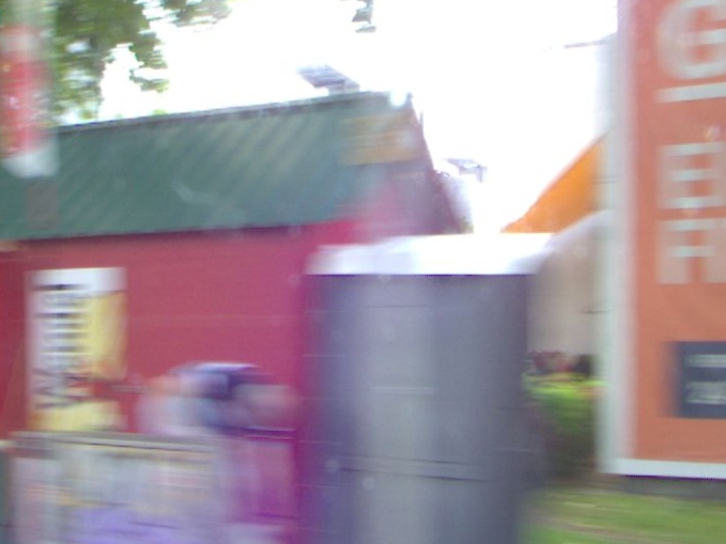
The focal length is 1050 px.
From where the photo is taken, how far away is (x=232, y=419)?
224 inches

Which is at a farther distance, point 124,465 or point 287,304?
point 287,304

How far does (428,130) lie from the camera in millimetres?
7603

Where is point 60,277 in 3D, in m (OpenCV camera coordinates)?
(-2.04, 0.04, 6.97)

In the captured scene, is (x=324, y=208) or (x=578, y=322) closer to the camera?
(x=324, y=208)

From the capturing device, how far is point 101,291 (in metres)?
6.86

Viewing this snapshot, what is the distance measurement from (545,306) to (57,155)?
3940 millimetres

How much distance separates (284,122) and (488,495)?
10.0 ft

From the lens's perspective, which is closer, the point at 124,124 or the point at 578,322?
the point at 124,124

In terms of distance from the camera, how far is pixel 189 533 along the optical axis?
479cm

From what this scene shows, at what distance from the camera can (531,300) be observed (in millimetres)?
6400

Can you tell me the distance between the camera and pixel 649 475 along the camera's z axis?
11322mm

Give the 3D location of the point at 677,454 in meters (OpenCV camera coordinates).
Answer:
(3.32, 1.88, 11.24)

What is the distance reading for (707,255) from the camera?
11.3m

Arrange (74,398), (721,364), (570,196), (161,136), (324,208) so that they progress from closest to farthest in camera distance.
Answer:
(324,208) < (74,398) < (161,136) < (721,364) < (570,196)

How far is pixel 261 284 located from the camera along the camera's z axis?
6.37 meters

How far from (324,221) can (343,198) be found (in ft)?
0.62

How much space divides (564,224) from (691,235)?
13.1 meters

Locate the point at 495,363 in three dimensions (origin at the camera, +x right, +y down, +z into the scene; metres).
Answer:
(0.74, 0.50, 5.97)

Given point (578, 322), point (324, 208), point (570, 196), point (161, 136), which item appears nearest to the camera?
point (324, 208)

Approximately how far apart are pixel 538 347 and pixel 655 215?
5273 mm

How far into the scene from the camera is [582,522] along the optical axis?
9635 mm

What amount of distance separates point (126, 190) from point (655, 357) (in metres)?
6.49
